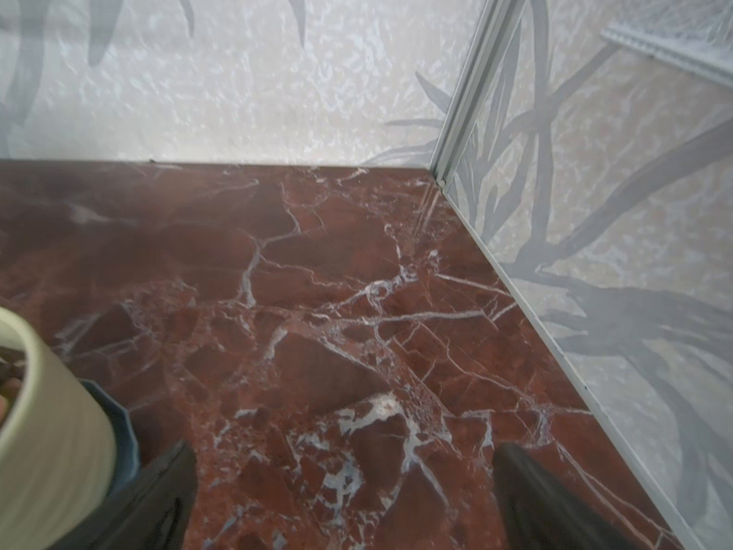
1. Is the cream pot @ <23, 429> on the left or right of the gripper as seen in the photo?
Left
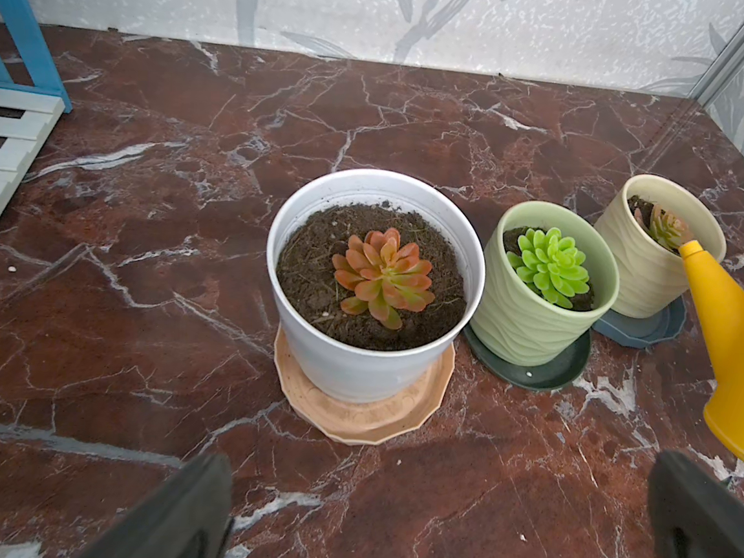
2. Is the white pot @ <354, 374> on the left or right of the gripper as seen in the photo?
Left
